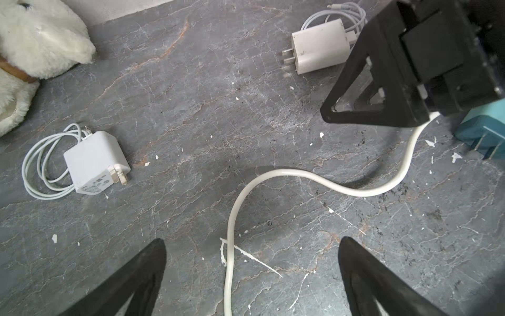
Prompt: If the two vertical halves of the frame changed places, would the plush dog @ x=44, y=37 be found to the right of the centre line?
Response: Yes

Prompt: Which side of the frame, right or left, holds the white charger block @ x=95, y=159?
Response: Left

Prompt: For the plush dog @ x=44, y=37 to be deleted by the crop, which half of the frame should be trimmed off, left or right?
Response: Left

Prompt: In top-left-origin pixel coordinates, is the y of the plush dog @ x=44, y=37 minus the y of the white charger block @ x=95, y=159 negative or positive?
Response: Negative

